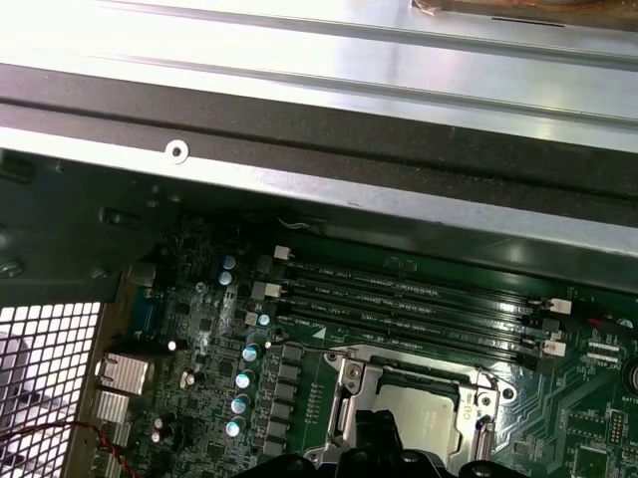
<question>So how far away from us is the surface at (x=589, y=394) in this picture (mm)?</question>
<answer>201</answer>
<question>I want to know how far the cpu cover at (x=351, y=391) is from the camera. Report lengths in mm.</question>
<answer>206</answer>
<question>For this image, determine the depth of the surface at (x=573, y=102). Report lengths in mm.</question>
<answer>227</answer>
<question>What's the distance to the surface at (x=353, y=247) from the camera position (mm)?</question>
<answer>217</answer>
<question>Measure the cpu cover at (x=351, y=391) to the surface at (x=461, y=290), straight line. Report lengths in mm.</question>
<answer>79</answer>
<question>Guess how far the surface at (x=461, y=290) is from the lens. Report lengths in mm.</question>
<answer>209</answer>
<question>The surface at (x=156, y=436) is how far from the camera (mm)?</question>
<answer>215</answer>
